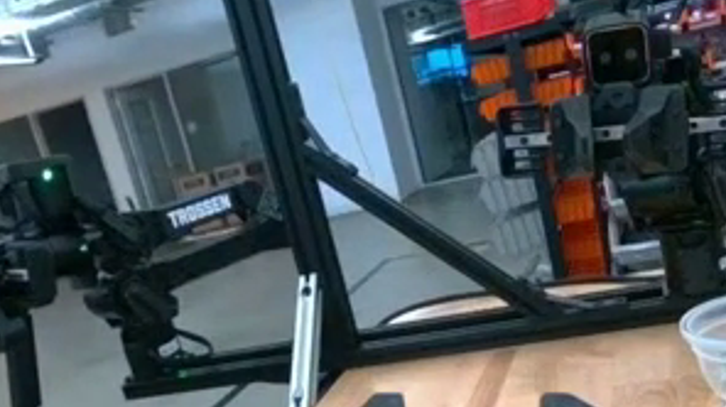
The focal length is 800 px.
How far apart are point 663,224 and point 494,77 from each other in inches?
84.27

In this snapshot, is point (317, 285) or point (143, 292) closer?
point (317, 285)

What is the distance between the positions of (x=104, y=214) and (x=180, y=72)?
5061 mm

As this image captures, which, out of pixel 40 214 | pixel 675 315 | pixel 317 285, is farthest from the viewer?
pixel 40 214

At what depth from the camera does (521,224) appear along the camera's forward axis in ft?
9.702

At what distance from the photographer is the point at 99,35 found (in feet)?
19.064

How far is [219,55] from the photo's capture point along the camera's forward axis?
5.761 m

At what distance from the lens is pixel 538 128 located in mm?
610

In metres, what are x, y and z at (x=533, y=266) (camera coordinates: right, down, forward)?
(0.642, 0.240, 2.951)

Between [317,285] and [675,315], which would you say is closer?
[675,315]

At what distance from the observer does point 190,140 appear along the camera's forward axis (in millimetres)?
5802

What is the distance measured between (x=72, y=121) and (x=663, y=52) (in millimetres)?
5713

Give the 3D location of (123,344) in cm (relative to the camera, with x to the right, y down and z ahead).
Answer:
(-27.4, 16.4, 90.8)

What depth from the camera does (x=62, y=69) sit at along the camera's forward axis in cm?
582.3

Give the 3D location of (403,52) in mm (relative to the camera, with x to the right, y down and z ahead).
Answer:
(291, -1040, 5704)

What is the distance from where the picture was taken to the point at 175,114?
5.795 metres

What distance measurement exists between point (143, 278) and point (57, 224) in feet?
0.364

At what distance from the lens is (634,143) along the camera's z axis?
0.542 m

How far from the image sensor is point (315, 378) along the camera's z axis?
2.499 feet

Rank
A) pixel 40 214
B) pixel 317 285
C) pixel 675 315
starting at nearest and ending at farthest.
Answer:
1. pixel 675 315
2. pixel 317 285
3. pixel 40 214

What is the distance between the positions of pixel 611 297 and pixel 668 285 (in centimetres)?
6.2

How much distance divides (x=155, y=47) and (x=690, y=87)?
18.253 feet
